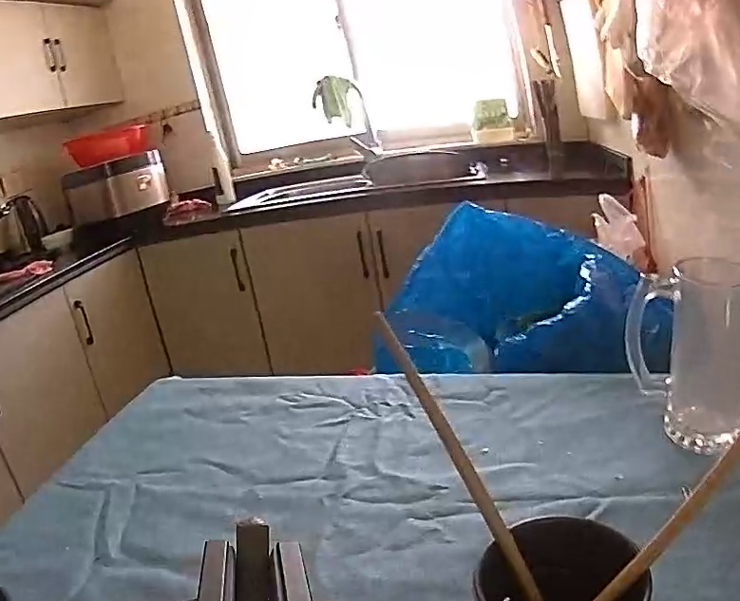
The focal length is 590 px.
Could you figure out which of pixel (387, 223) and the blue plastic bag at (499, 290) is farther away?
Pixel (387, 223)
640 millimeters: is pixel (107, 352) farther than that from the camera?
Yes
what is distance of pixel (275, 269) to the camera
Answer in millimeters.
Approximately 1645 millimeters
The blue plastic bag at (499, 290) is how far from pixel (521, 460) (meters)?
Approximately 0.430 meters
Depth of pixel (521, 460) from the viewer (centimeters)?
Approximately 46.9 centimeters
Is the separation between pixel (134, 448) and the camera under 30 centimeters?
No
